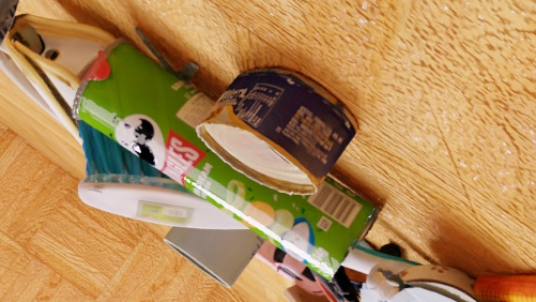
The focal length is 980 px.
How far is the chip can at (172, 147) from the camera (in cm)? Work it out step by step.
Edge pixels: (91, 62), (358, 241)
Actual size across the line of sight ≈ 24.3 cm
Size in the image = √((358 - 91)² + (241 - 62)²) = 321 px
Distance from the camera = focal length × actual size / size in the image = 980 × 24.3 / 321 = 74.2 cm
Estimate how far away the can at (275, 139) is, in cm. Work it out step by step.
Edge pixels: (224, 89), (332, 169)
Actual size across the line of sight ≈ 8.8 cm
Size in the image = √((332 - 224)² + (169 - 89)²) = 134 px
Distance from the camera = focal length × actual size / size in the image = 980 × 8.8 / 134 = 64.4 cm
